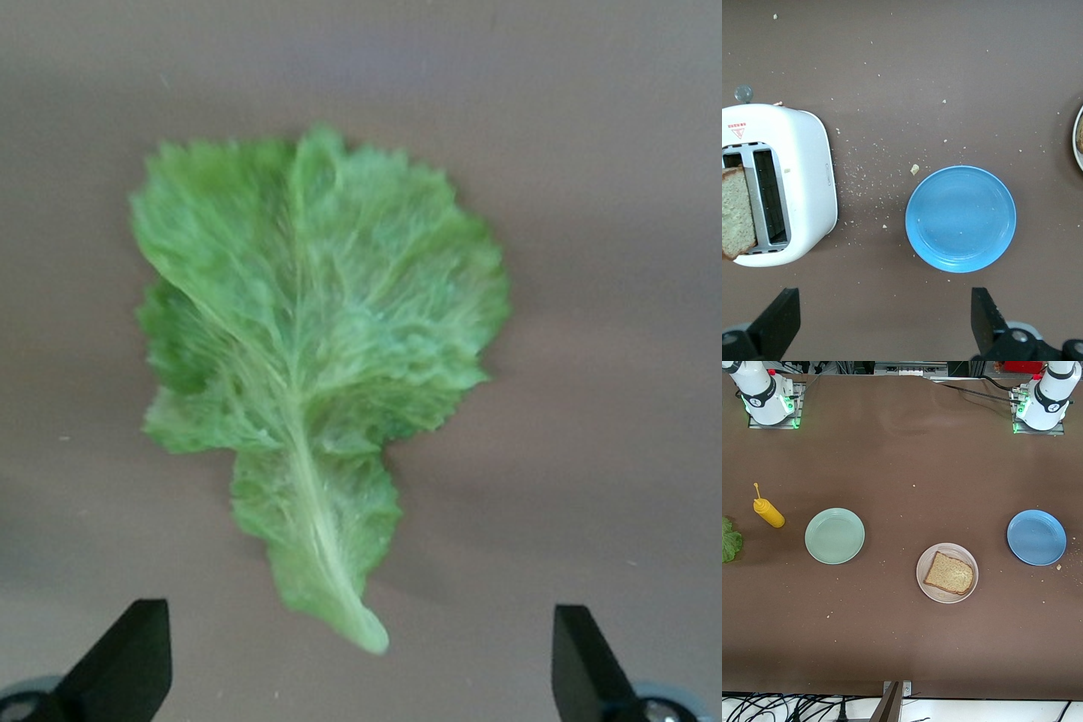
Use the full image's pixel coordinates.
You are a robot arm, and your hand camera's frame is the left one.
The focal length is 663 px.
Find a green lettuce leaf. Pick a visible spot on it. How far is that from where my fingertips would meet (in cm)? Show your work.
Where the fingertips would meet: at (367, 618), depth: about 16.4 cm
Green lettuce leaf: at (312, 357), depth: about 20.0 cm
Forward = object depth - fingertip depth = 20.0 - 16.4 = 3.6 cm
Right of the fingertips: about -1.9 cm
Down from the fingertips: about -6.6 cm
Total distance = sqrt(forward^2 + right^2 + down^2) = sqrt(3.6^2 + (-1.9)^2 + (-6.6)^2) = 7.8 cm
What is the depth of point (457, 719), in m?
0.30
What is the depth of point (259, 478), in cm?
22.0
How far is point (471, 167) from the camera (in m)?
0.20
